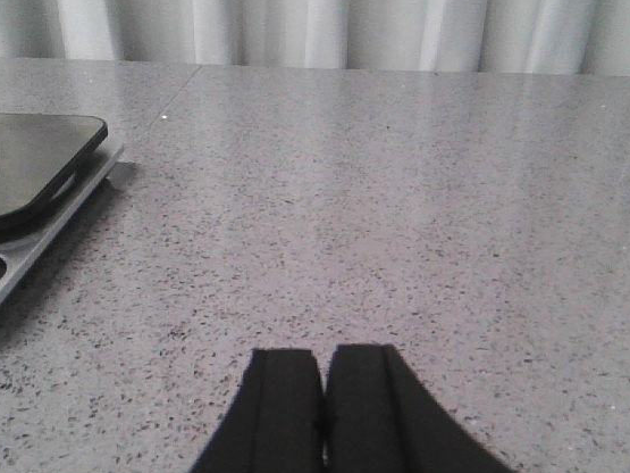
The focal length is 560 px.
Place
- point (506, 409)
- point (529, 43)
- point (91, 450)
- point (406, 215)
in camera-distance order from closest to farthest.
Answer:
point (91, 450), point (506, 409), point (406, 215), point (529, 43)

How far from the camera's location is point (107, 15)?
0.645m

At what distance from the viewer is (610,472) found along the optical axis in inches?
7.30

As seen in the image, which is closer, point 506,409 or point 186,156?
point 506,409

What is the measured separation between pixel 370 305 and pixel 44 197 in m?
0.166

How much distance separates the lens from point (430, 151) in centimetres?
43.5

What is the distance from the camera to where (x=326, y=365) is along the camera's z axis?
226mm

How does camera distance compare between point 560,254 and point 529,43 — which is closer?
point 560,254

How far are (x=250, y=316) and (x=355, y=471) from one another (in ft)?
0.580

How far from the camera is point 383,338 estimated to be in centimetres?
24.0

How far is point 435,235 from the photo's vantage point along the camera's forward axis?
31.9 cm

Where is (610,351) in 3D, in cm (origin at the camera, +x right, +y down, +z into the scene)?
(12.4, 4.8, 23.8)

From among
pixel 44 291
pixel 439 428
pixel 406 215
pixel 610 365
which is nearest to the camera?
pixel 439 428

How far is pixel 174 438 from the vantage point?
191 millimetres

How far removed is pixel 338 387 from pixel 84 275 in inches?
8.46

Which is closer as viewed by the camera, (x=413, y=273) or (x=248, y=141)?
(x=413, y=273)

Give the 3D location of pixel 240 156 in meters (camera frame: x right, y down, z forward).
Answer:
(-0.056, -0.060, 0.417)

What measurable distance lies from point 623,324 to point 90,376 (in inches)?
9.00

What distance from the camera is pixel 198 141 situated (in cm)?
44.1

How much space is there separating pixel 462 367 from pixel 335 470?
160mm

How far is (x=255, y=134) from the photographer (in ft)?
1.501

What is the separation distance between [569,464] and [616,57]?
2.098 feet

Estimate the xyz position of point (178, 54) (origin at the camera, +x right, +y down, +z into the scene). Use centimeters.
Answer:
(-16.6, -22.2, 68.3)
